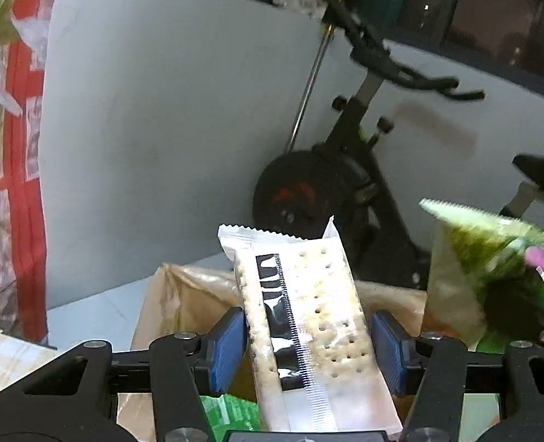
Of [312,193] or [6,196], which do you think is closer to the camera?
[6,196]

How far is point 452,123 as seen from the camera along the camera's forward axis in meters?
1.29

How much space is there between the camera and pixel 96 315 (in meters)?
1.20

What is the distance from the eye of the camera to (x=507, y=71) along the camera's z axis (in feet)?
3.87

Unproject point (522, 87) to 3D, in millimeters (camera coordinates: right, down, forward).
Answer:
(823, -447, 1125)

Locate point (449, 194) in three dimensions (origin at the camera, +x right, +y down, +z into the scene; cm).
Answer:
(61.8, -9.4, 134.0)

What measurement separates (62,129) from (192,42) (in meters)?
0.46

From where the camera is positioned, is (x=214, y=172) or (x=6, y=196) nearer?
(x=6, y=196)

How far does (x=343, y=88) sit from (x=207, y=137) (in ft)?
2.02

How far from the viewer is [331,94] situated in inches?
62.98

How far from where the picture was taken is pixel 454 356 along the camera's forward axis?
0.289ft

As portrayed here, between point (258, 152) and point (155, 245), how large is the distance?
523 mm

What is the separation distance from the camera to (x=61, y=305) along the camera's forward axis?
114.8cm

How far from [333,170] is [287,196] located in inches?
8.64

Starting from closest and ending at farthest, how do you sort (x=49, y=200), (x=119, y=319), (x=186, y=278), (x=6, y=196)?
1. (x=186, y=278)
2. (x=6, y=196)
3. (x=49, y=200)
4. (x=119, y=319)

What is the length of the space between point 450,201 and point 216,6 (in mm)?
1009

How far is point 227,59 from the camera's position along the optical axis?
125.3 centimetres

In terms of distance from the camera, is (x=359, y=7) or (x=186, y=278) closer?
(x=186, y=278)

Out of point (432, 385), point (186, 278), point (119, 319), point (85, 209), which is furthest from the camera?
point (119, 319)

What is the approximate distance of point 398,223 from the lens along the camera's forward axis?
1.21m

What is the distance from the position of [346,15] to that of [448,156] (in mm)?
594

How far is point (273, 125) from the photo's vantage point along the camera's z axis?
1.55 meters

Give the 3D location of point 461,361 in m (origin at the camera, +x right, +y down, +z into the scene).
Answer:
(0.044, 0.033, 0.084)
